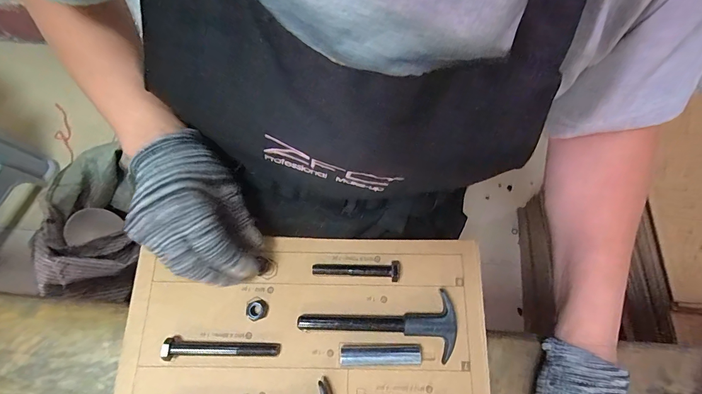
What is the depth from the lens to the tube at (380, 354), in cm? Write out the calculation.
Edges: (339, 356), (421, 356)
True size across the view ~ 6.8 cm
Size in the image = 421 - 339 = 82 px
Focal length ~ 370 px
Distance from the camera = focal length * true size / size in the image = 370 * 6.8 / 82 = 30.7 cm
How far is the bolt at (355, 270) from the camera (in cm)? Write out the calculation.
Edges: (311, 271), (400, 271)
True size across the view ~ 7.7 cm
Size in the image = 400 - 311 = 89 px
Distance from the camera = focal length * true size / size in the image = 370 * 7.7 / 89 = 32.0 cm
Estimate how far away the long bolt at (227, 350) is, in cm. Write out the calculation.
Edges: (160, 349), (279, 344)
True size across the view ~ 9.7 cm
Size in the image = sqrt((279 - 160)**2 + (349 - 344)**2) = 119 px
Distance from the camera = focal length * true size / size in the image = 370 * 9.7 / 119 = 30.2 cm
